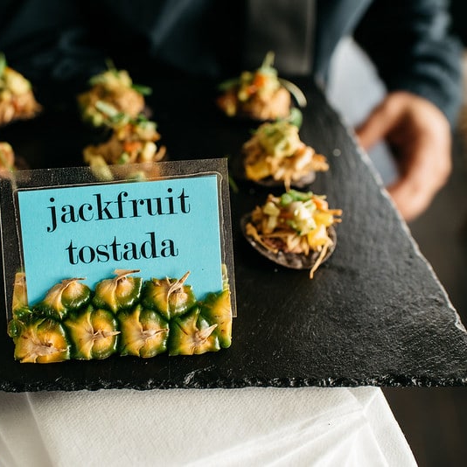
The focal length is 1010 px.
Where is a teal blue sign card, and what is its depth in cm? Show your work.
Pixel: (118, 224)
Edge pixels: (3, 229), (228, 220)
Size in the image = √((228 - 3)² + (229 - 220)²) = 225 px
Physical size ≈ 9.7 cm
Distance from the camera = focal length · physical size / size in the image = 1010 · 9.7 / 225 = 43.5 cm
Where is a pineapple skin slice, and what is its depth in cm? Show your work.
Pixel: (219, 316)
Edge pixels: (214, 292), (226, 348)
Size in the image = √((226 - 214)² + (348 - 292)²) = 57 px
Physical size ≈ 2.5 cm
Distance from the camera = focal length · physical size / size in the image = 1010 · 2.5 / 57 = 44.3 cm
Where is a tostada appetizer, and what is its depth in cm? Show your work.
Pixel: (293, 229)
Edge pixels: (241, 224), (335, 234)
Size in the image = √((335 - 241)² + (234 - 224)²) = 95 px
Physical size ≈ 4.7 cm
Distance from the camera = focal length · physical size / size in the image = 1010 · 4.7 / 95 = 50.0 cm
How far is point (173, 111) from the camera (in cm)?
65.9
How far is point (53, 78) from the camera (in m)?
0.712
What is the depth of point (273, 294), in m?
0.487
